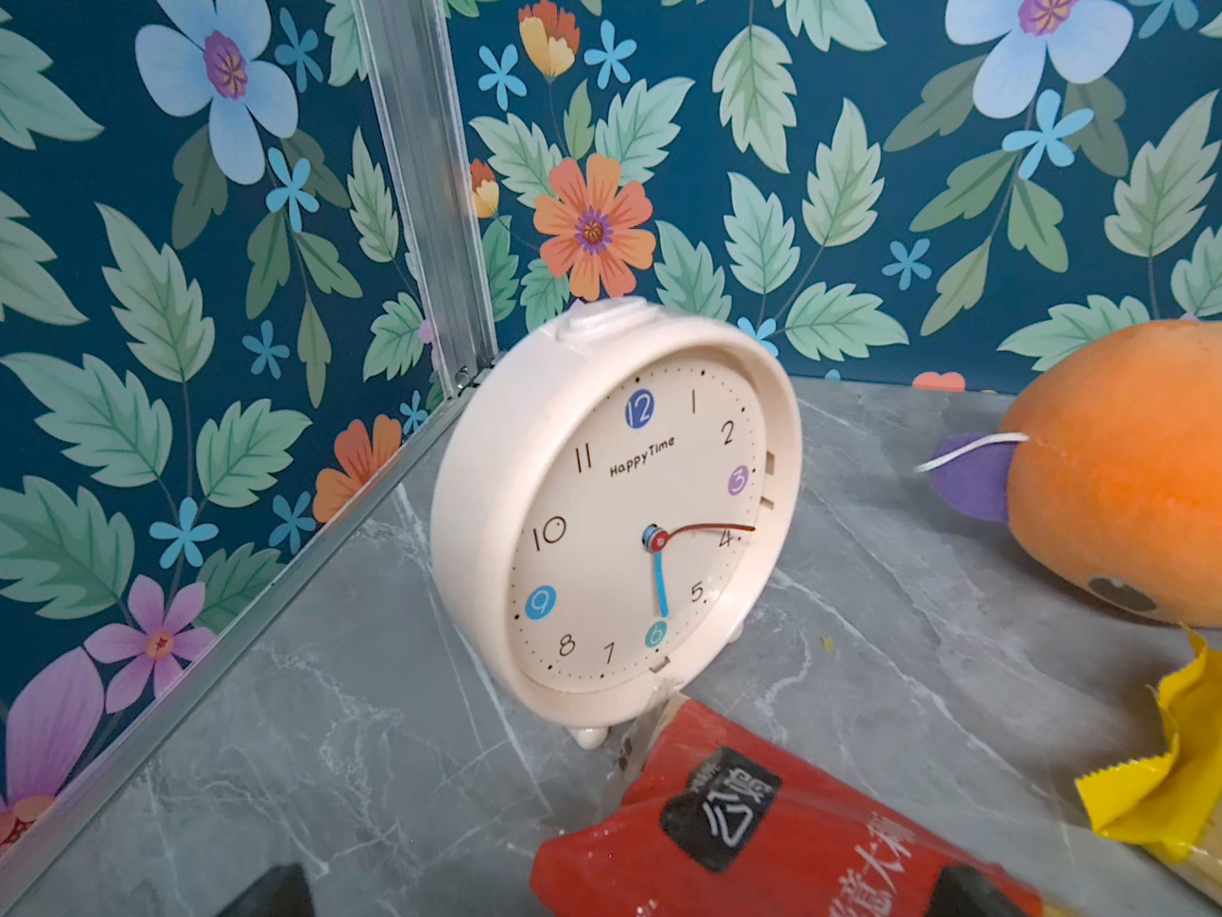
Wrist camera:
The span of the cream clock from edge to edge is 111 millimetres.
The depth of the cream clock is 179 millimetres.
The red-ended pack lies at roughly 148 millimetres from the camera.
